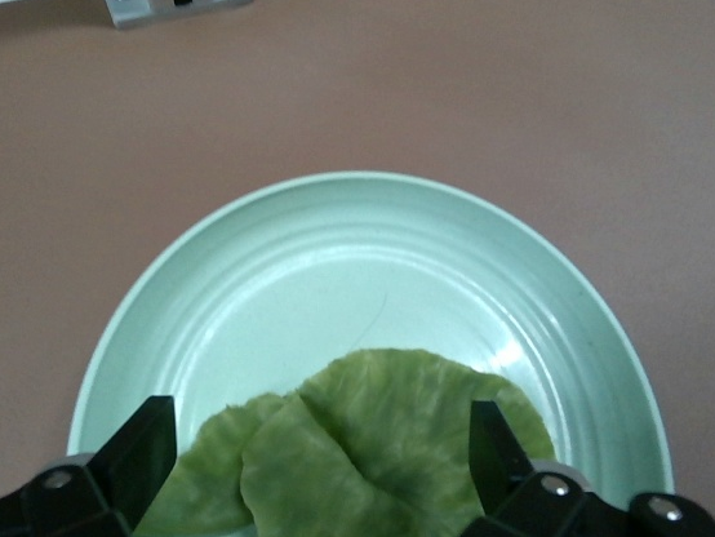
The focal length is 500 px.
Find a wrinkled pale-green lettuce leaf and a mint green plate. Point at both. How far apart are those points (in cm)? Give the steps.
Wrinkled pale-green lettuce leaf: pixel (355, 456), depth: about 16.9 cm
Mint green plate: pixel (320, 267), depth: about 21.2 cm
Gap across the image: about 6.3 cm
Depth gap = 21.2 - 16.9 = 4.3 cm
Distance = sqrt(gap across the image^2 + depth gap^2) = sqrt(6.3^2 + 4.3^2) = 7.6 cm
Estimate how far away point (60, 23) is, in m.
0.277
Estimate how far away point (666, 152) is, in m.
0.275
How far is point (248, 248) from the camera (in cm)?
20.3
